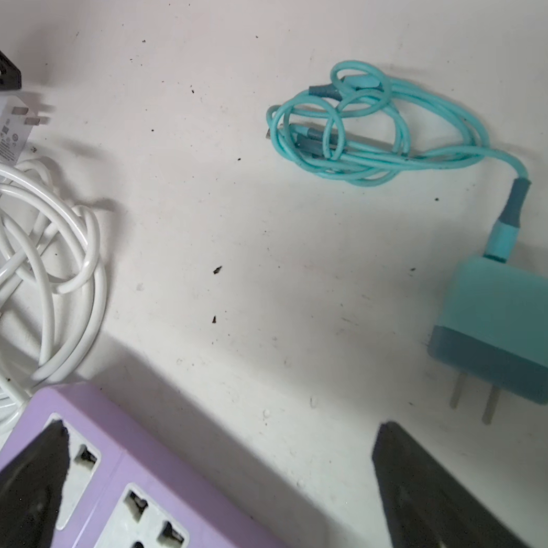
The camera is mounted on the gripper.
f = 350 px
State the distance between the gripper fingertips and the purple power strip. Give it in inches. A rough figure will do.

3 inches

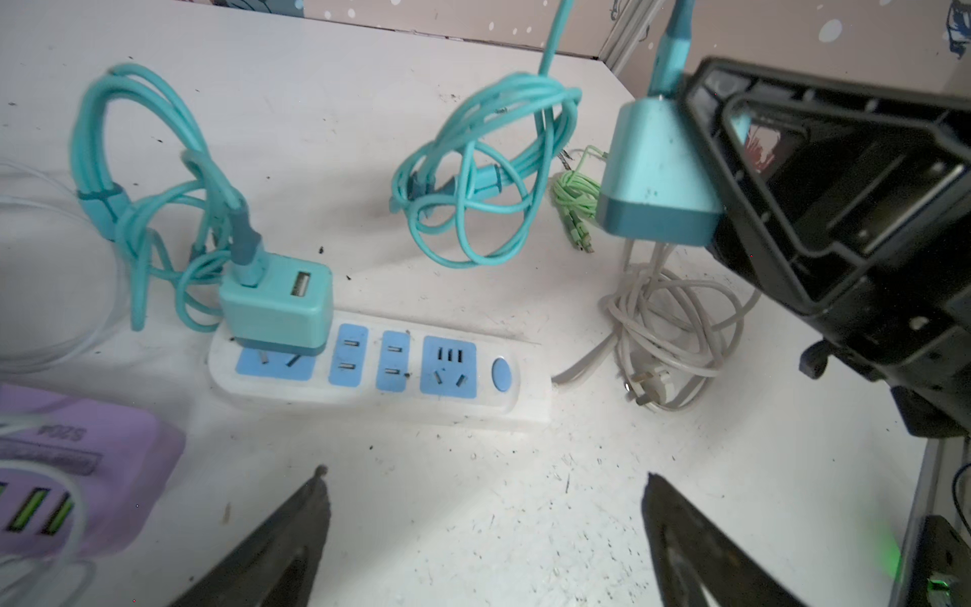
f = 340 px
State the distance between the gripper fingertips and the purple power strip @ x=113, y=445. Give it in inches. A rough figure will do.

6 inches

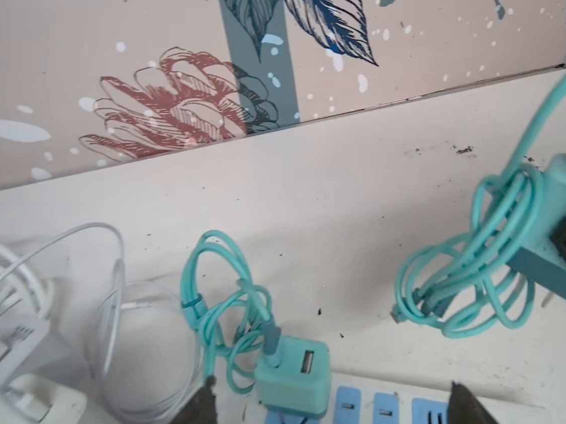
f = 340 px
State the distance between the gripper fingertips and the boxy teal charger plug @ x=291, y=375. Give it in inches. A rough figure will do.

4 inches

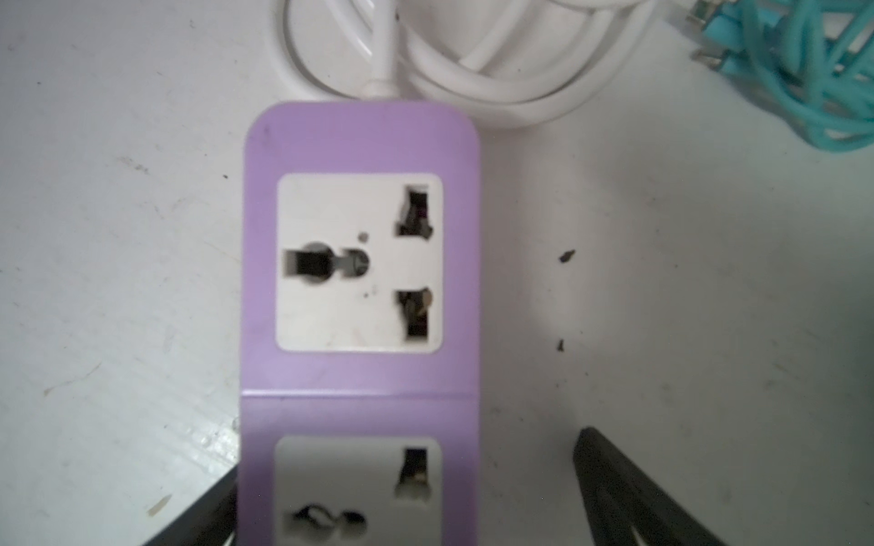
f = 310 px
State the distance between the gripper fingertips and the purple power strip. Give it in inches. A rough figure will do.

2 inches

